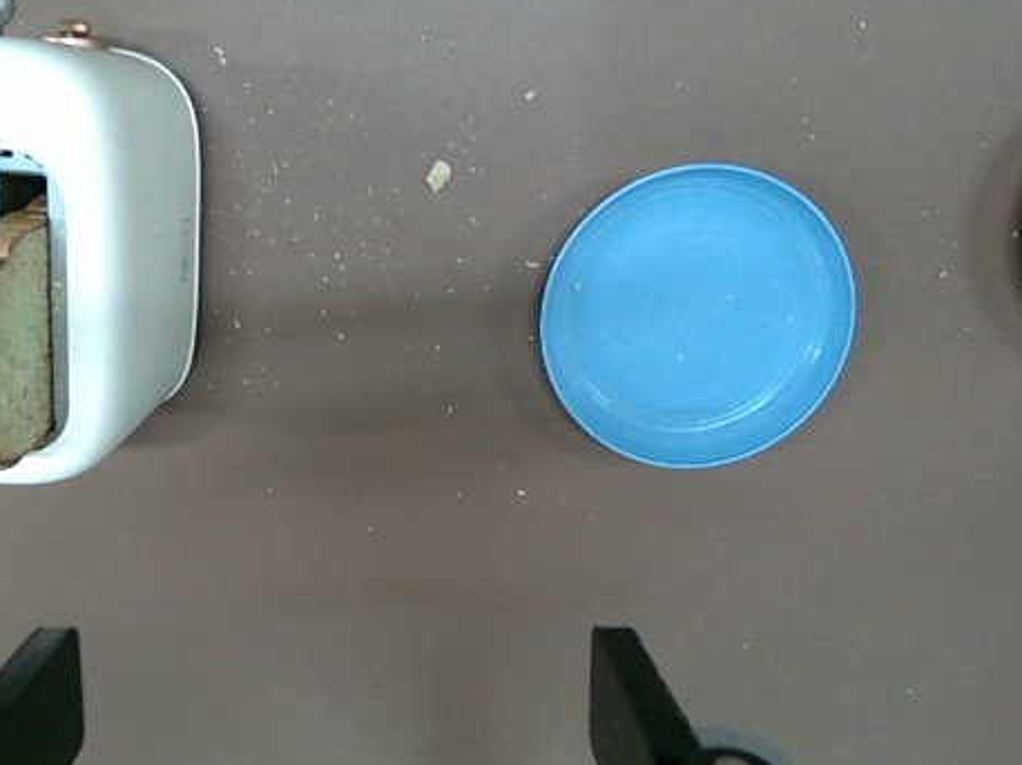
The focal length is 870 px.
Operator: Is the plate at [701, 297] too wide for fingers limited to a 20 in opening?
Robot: nope
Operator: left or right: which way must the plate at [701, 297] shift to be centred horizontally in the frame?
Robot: left
